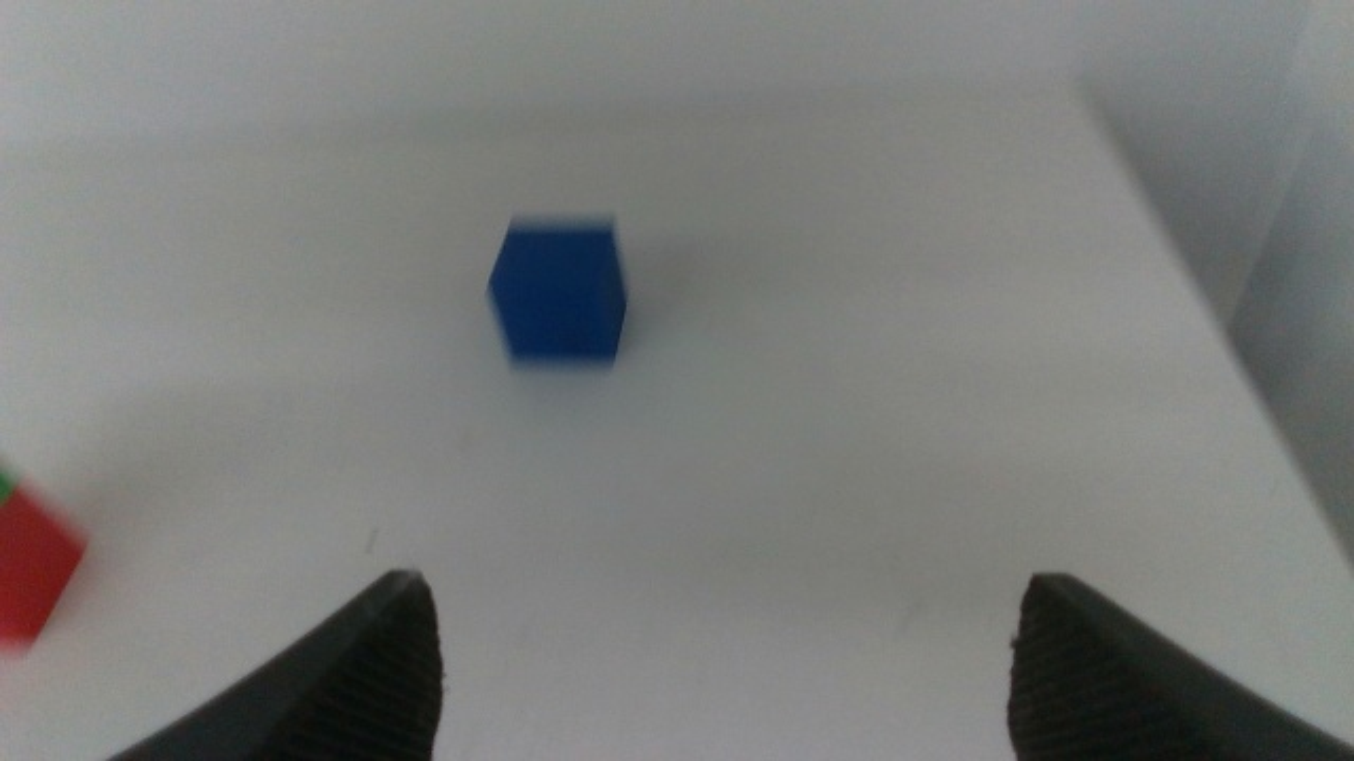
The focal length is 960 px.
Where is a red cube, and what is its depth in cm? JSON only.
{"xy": [39, 542], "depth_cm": 36.7}
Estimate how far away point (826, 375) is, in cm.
42.3
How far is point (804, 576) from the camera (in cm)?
35.9
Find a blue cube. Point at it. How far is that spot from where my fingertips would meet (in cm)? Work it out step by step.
Where the fingertips would meet: at (730, 633), depth: about 11.9 cm
Blue cube: at (557, 288), depth: about 41.3 cm
Forward = object depth - fingertip depth = 41.3 - 11.9 = 29.4 cm
Right of the fingertips: about -5.9 cm
Down from the fingertips: about -7.1 cm
Straight-line distance = sqrt(forward^2 + right^2 + down^2) = sqrt(29.4^2 + (-5.9)^2 + (-7.1)^2) = 30.8 cm
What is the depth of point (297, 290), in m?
0.492
